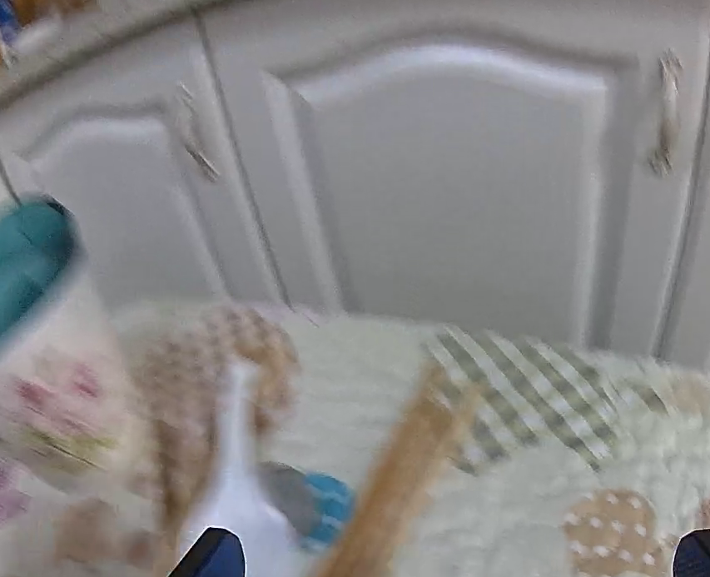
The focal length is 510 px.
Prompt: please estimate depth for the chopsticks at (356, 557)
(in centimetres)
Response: 19.7 cm.

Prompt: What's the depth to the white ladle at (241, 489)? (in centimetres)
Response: 22.1 cm.

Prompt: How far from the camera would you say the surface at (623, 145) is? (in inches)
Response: 15.1 in.

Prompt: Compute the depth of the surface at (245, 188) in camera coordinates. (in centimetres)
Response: 55.3 cm.

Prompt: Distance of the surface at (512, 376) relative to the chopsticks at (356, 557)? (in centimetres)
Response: 12.5 cm.

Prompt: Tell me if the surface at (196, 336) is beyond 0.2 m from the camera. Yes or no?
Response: Yes.

